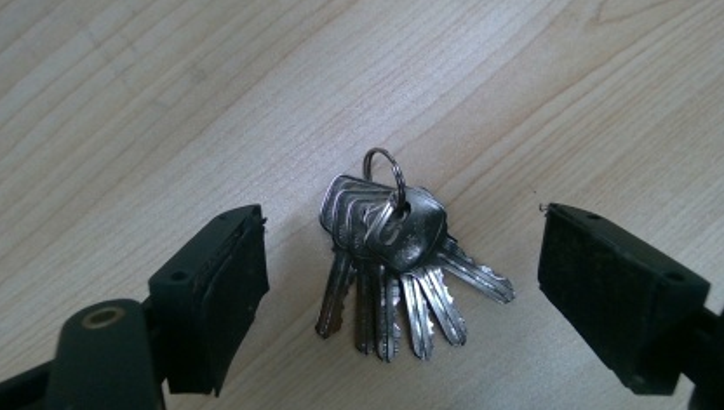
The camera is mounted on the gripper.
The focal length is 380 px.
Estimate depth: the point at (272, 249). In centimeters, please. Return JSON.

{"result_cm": 12.1}

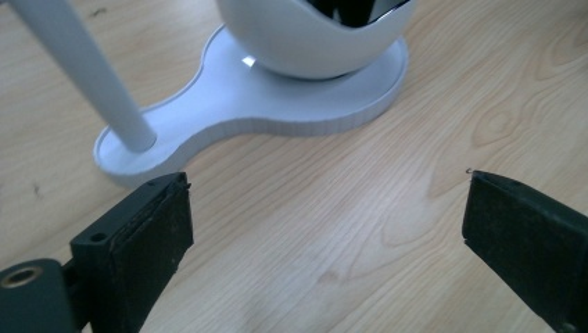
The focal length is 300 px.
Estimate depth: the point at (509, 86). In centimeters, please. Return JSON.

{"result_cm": 23.4}

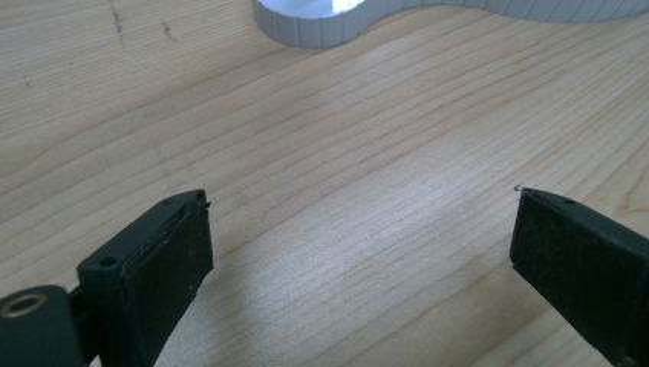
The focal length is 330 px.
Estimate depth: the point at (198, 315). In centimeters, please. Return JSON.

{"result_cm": 10.0}

